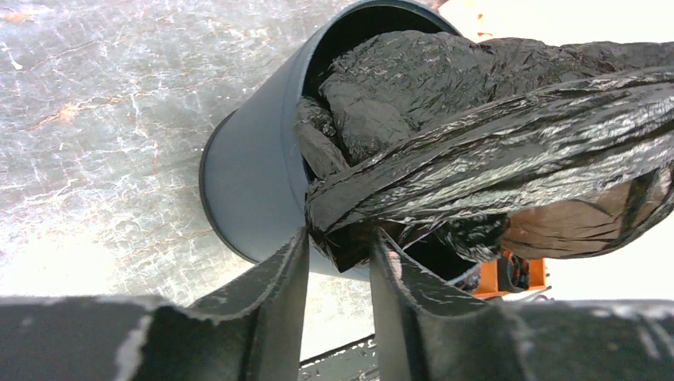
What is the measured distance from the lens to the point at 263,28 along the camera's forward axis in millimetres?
480

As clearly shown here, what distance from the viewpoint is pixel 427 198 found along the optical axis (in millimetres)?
136

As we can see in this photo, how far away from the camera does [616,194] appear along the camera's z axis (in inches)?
6.79

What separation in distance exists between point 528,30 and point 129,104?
0.844 metres

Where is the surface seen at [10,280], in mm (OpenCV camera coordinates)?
(-308, 83, 316)

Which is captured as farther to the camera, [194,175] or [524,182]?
[194,175]

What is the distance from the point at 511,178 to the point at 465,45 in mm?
118

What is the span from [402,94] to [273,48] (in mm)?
347

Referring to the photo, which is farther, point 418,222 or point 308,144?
point 308,144

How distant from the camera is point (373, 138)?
178 mm

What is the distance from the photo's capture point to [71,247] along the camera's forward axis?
34.2cm

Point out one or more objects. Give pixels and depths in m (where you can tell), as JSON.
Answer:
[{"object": "bag", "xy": [477, 135], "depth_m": 0.135}, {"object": "bin", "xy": [254, 182]}]

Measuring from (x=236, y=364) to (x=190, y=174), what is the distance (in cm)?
39.6

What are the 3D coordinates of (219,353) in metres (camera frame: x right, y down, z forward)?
(-0.017, 0.022, 0.046)

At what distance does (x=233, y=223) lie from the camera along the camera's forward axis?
1.202 feet

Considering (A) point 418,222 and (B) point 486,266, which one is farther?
(B) point 486,266

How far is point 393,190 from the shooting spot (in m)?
0.136

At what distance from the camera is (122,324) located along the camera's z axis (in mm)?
32
